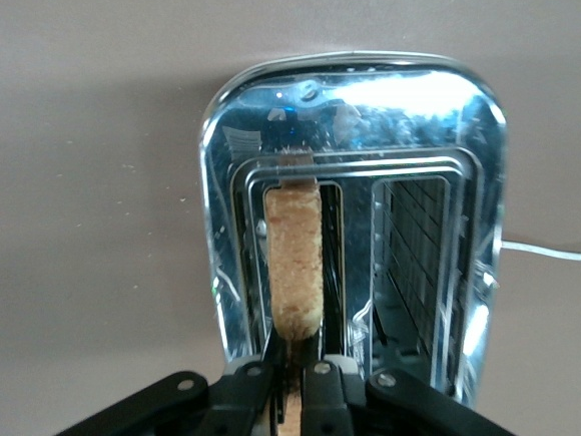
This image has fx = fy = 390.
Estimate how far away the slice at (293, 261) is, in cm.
14.4
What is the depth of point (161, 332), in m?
0.41
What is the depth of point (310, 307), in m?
0.14
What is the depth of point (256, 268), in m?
0.19
